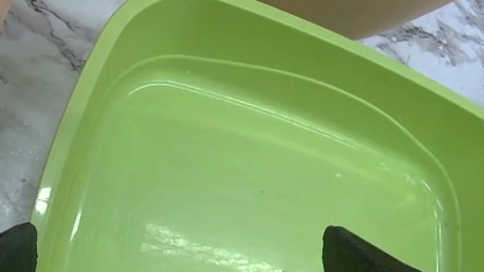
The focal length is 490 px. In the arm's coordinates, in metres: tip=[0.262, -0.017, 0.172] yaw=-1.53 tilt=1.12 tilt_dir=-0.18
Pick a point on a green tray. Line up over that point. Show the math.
Green tray: at (230, 129)
Where the gripper would land: (81, 254)
Gap right in the image ≈ 0.100 m
Gap up in the image ≈ 0.089 m
Image right, in the arm's axes = (cos(yaw), sin(yaw)) = (cos(-1.53), sin(-1.53)) = (0.041, -0.999)
Image up, in the arm's axes = (-sin(yaw), cos(yaw)) = (0.999, 0.041)
Move = gap right × image right + gap up × image up = 0.100 × (0.041, -0.999) + 0.089 × (0.999, 0.041) = (0.093, -0.096) m
Goal = tip + move = (0.262, -0.017) + (0.093, -0.096) = (0.355, -0.113) m
Distance to move = √(0.093² + (-0.096)²) = 0.134 m
Already lined up (within 0.02 m)? 0.134 ≥ 0.02, so no
